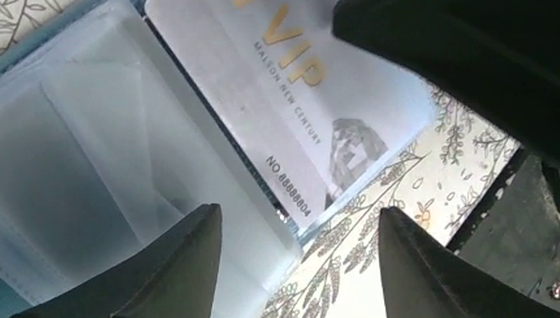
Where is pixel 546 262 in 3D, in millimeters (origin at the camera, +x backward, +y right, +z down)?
(-289, 141, 55)

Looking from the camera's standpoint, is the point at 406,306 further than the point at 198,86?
No

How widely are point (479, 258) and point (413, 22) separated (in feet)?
0.488

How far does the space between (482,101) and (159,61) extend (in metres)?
0.087

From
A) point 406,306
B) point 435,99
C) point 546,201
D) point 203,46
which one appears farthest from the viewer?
point 546,201

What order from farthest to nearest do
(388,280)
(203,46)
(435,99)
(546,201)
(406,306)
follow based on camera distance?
(546,201), (435,99), (203,46), (388,280), (406,306)

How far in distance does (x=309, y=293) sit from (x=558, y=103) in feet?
0.349

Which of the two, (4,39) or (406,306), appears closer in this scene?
(406,306)

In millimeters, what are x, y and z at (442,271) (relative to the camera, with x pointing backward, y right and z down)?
(-95, 28, 19)

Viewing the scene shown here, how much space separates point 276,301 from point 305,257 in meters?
0.018

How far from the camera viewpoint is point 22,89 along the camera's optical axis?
0.130 metres

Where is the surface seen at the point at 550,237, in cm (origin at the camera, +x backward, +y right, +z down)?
(-29.1, 14.4, 4.2)

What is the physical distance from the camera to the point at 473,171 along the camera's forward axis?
251 millimetres

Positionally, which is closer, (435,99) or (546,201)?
(435,99)

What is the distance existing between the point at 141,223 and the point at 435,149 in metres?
0.135

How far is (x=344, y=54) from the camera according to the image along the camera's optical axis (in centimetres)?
17.8

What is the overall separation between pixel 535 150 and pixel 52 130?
121mm

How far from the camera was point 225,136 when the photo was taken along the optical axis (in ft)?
0.532

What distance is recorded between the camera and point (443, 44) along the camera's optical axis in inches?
5.86

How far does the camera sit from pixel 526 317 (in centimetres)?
7.5

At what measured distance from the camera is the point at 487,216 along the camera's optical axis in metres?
0.258

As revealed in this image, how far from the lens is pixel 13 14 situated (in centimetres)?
13.6

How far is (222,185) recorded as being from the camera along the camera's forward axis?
0.160 m
